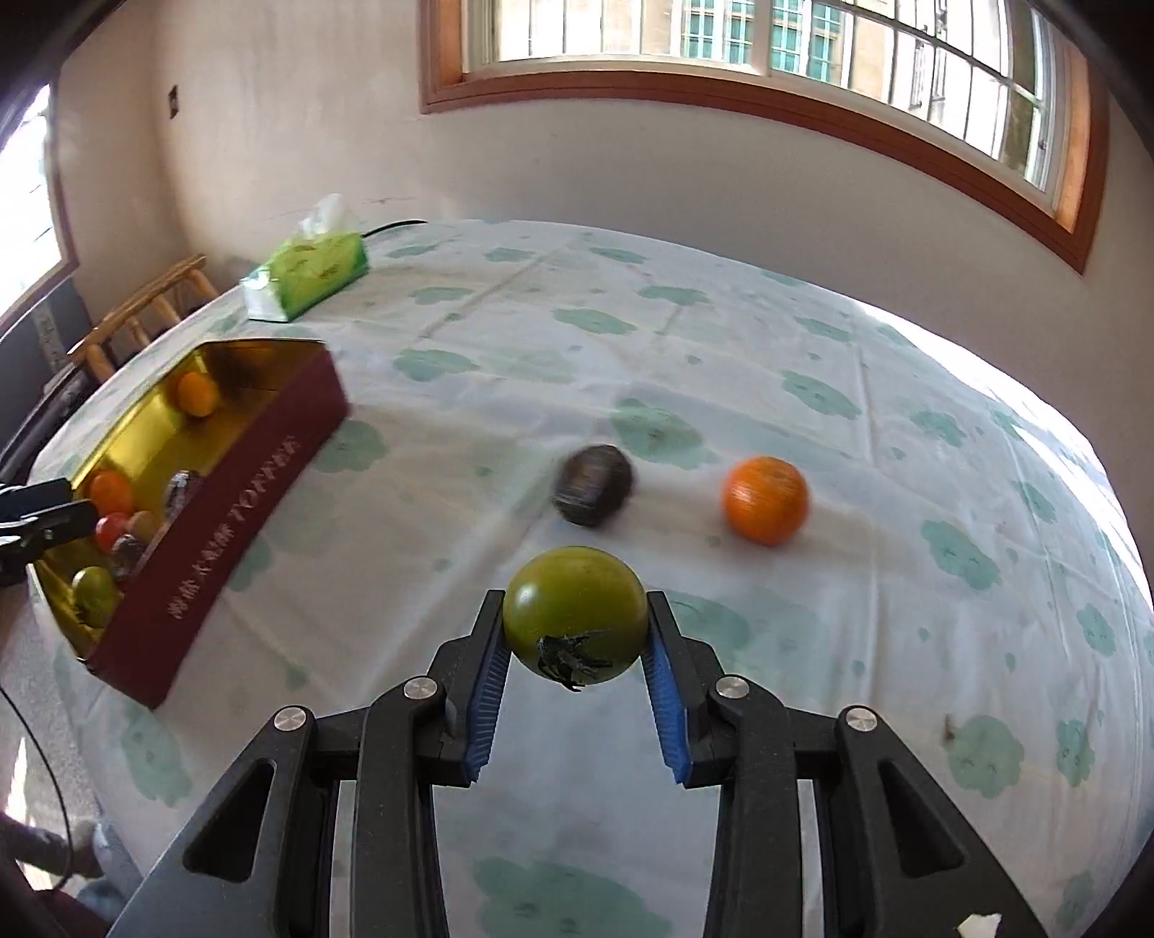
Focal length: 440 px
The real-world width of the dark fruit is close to 3.8 cm.
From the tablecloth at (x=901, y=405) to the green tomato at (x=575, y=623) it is 34.0 cm.
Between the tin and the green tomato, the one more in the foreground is the green tomato.
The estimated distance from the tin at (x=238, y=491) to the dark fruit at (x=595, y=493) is 17.8 cm.
